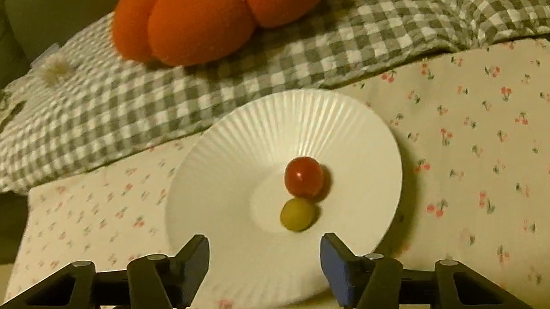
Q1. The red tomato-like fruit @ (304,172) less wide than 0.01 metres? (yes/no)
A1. no

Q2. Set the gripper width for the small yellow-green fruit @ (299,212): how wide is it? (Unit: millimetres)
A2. 27 millimetres

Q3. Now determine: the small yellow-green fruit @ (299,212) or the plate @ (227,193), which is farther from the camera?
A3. the plate

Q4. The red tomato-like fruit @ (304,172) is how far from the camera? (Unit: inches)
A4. 11.2 inches

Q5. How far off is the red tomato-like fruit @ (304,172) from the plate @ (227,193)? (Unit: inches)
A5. 3.2 inches

